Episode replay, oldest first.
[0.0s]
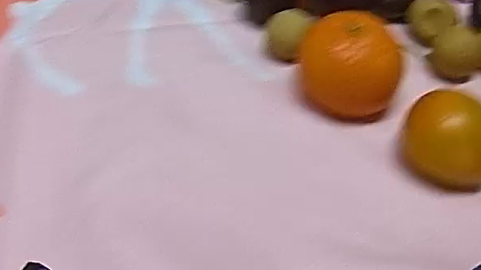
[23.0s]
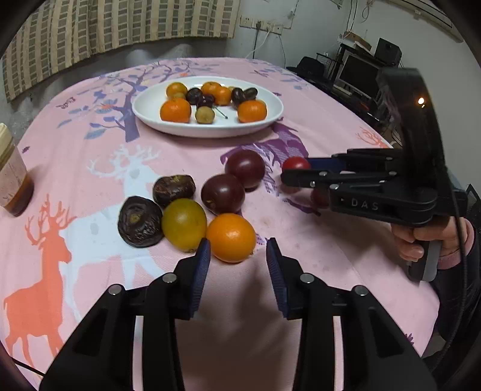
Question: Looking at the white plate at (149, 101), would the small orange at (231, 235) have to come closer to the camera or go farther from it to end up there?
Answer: farther

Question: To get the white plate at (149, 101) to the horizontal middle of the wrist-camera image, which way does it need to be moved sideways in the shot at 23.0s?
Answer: right

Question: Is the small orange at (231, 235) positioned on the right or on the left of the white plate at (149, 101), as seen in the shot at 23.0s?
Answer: right

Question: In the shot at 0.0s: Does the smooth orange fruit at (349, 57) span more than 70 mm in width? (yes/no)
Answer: no

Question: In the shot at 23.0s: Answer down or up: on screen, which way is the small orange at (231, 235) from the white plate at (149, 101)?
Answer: down

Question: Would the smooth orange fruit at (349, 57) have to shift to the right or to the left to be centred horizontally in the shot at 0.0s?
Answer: left

